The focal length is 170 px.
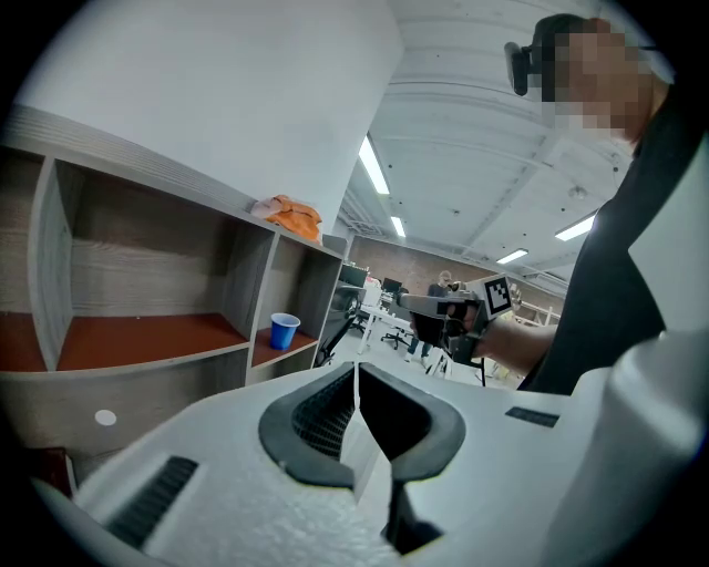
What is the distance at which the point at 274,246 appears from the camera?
0.263 meters

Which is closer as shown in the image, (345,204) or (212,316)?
(212,316)

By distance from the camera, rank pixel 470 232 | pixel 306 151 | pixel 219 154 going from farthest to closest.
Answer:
pixel 470 232 → pixel 306 151 → pixel 219 154

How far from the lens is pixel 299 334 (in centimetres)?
50.2

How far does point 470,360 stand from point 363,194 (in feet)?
12.232

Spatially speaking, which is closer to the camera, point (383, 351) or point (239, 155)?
point (239, 155)

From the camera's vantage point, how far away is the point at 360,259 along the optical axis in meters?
5.281

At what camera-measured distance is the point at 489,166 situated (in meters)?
1.471

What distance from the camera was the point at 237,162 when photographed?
24.8 cm

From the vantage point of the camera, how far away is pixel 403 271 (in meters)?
4.939

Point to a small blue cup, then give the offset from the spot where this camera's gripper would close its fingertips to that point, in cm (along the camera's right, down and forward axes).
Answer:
[283,330], offset (-17.8, 6.3, 26.4)

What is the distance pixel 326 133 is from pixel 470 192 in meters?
2.701

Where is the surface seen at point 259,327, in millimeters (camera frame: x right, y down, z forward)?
(-273, 130, 437)

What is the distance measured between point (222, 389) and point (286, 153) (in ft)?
2.014

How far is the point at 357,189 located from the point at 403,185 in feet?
3.436

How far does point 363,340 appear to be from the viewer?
267.1 cm

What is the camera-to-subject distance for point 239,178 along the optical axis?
10.50 inches

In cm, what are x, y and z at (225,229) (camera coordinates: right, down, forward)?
(-26.1, -10.7, 28.2)
